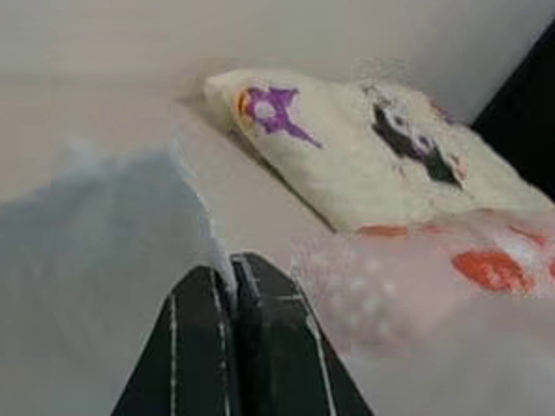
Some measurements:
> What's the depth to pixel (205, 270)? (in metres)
About 0.101 m
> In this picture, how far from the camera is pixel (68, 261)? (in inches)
About 5.0 in
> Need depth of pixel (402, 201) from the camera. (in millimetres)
About 1054 mm
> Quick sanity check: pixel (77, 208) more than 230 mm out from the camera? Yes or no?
No
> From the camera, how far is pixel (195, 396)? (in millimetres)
About 76 mm
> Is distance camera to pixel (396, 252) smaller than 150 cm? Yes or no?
Yes
